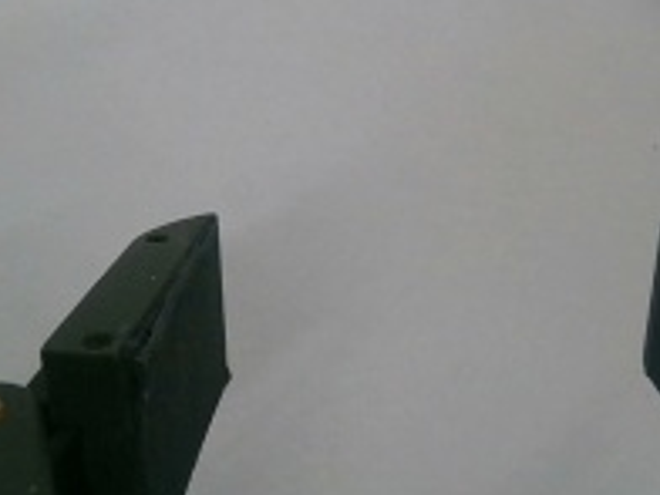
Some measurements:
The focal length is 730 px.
| 3D dist the point at <15, 45> to the point at <368, 335> | 11.7 cm |
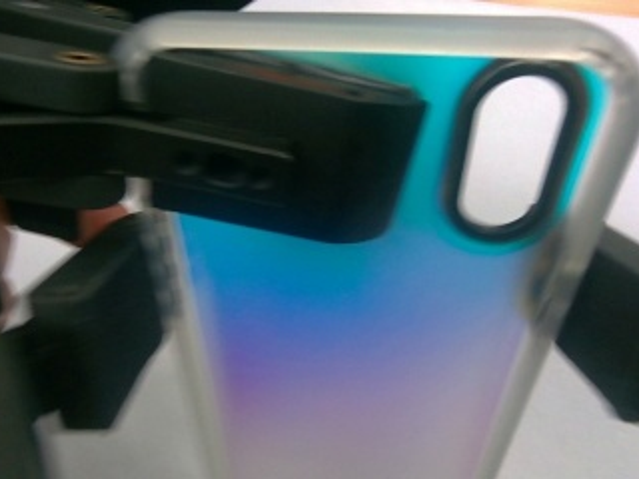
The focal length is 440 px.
| 3D dist the point at <260, 212> to the point at <164, 382> | 18.7 cm |
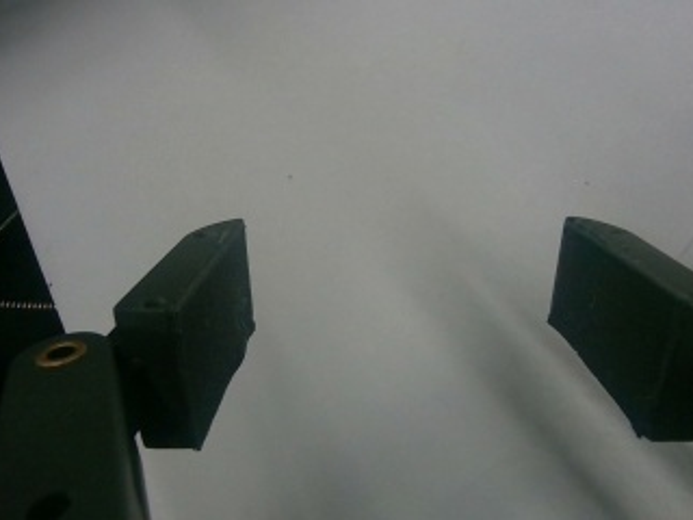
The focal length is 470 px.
| 3D dist the point at <635, 94> to the point at <637, 395> | 12.8 cm |
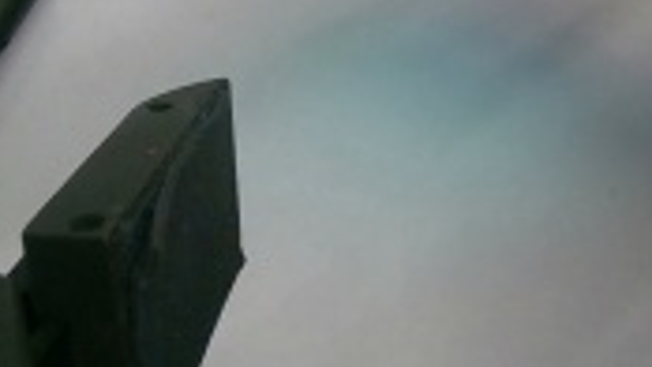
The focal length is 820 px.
| 3D dist the point at <54, 365> to the point at <638, 230> | 23.2 cm |
